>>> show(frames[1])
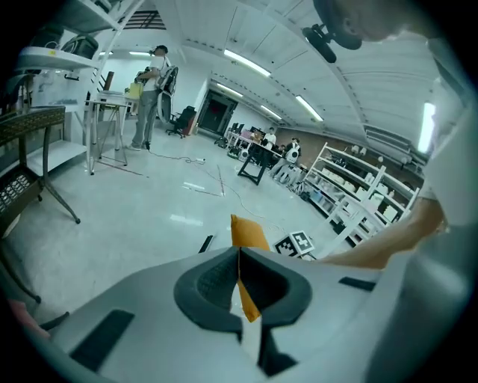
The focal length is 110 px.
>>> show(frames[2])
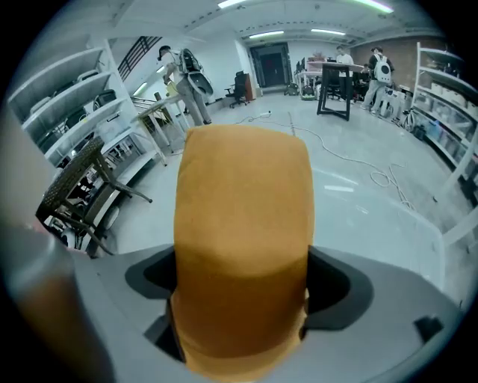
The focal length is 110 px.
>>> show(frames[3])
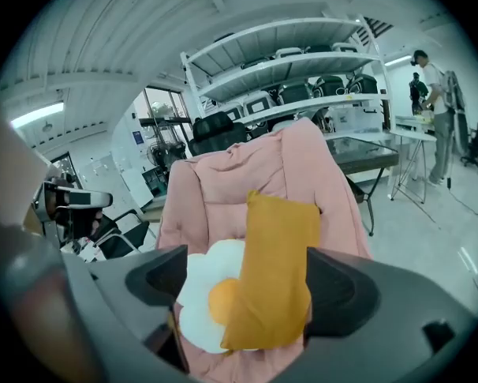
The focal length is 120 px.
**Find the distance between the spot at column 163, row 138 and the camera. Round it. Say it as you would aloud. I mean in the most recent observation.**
four hundred fifty-eight centimetres

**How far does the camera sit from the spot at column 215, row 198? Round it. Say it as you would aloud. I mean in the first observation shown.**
one hundred thirty centimetres

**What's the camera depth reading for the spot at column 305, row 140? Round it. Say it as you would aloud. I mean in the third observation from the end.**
four hundred sixty centimetres

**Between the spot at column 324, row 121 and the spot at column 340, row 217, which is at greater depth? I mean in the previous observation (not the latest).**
the spot at column 324, row 121

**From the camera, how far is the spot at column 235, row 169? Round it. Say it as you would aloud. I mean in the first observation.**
two hundred seventy centimetres

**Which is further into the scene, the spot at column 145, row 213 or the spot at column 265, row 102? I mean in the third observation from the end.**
the spot at column 265, row 102

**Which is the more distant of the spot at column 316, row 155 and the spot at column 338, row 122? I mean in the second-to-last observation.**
the spot at column 338, row 122

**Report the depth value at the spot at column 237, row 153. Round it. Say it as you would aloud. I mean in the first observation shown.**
three hundred eighty-three centimetres

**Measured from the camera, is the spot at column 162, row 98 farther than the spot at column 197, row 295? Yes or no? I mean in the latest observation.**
yes

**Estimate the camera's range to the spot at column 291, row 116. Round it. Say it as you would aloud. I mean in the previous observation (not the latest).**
one hundred forty-two centimetres

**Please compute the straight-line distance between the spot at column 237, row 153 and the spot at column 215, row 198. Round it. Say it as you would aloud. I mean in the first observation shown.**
two hundred ninety-one centimetres

